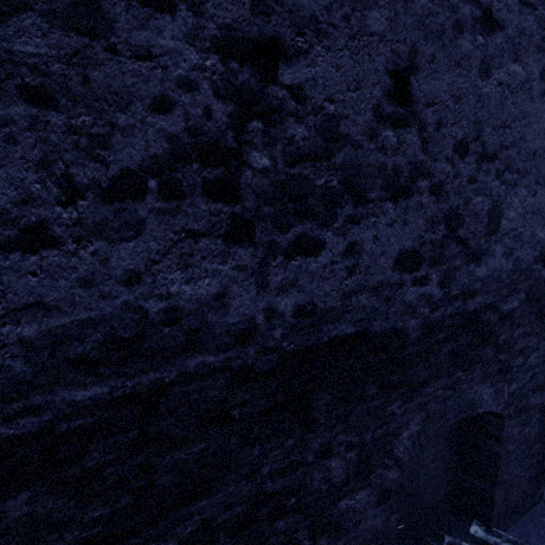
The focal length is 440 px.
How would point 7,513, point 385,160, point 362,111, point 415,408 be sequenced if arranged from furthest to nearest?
point 415,408 > point 385,160 > point 362,111 > point 7,513

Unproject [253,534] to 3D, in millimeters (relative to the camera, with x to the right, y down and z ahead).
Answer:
(-110, 1359, 2489)

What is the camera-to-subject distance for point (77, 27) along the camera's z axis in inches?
57.0

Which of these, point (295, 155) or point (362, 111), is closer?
point (295, 155)

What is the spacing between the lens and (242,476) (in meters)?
2.35

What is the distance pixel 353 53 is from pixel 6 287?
1.92 m

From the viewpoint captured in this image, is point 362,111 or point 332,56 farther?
point 362,111

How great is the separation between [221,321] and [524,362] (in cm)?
330

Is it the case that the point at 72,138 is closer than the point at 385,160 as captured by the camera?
Yes

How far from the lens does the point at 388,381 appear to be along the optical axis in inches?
117

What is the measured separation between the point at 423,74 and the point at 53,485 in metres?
2.74

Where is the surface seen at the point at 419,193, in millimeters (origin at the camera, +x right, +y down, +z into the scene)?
(891, -497, 2761)

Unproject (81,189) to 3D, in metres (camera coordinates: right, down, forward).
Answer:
(-0.71, -0.31, 1.57)

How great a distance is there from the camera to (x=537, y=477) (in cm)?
492

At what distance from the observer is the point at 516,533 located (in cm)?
466

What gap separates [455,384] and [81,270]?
9.52 ft

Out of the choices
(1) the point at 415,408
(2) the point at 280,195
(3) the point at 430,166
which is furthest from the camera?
(1) the point at 415,408

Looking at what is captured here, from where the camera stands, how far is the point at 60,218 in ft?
5.10

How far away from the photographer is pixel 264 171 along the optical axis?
6.68 feet

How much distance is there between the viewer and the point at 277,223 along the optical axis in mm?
2139

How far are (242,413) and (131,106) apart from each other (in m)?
1.51

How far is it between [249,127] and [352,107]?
0.65m

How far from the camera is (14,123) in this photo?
1.40 meters
